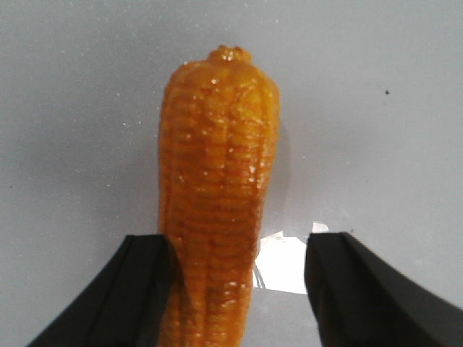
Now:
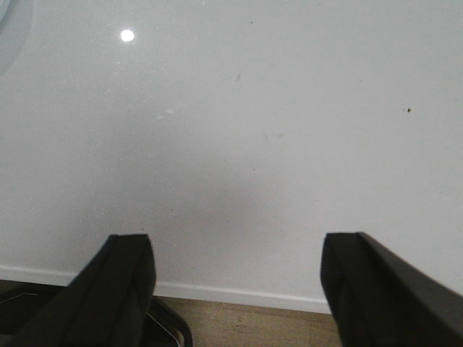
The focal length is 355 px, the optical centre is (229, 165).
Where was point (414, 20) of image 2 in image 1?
out of view
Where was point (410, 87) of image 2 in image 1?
out of view
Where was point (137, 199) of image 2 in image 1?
out of view
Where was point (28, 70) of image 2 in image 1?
out of view
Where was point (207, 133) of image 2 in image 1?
out of view
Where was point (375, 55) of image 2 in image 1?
out of view
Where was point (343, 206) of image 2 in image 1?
out of view
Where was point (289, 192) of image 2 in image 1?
out of view
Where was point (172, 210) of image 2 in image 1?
out of view
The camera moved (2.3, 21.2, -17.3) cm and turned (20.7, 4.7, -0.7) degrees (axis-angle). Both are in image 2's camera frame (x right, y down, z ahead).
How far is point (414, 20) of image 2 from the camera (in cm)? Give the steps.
Same point in image 1: out of view, so can't triangulate
Depth ≈ 33.3 cm
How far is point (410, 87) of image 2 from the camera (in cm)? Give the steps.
Same point in image 1: out of view, so can't triangulate
Depth ≈ 31.6 cm
